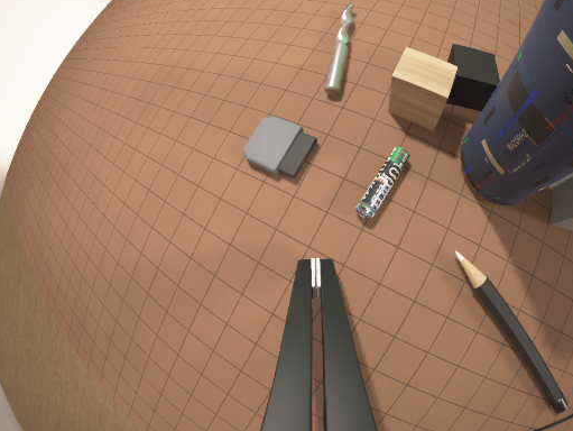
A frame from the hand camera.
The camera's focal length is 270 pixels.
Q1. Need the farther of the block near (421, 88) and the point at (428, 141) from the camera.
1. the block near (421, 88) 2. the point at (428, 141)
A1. 2

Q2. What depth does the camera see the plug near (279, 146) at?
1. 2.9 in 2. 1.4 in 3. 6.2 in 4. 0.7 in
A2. 3

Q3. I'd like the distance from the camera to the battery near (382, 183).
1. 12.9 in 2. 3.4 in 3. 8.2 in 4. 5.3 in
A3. 4

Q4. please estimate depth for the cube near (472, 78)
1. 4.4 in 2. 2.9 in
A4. 1

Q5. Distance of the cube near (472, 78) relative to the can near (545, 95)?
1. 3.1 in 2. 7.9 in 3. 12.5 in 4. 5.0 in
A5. 1

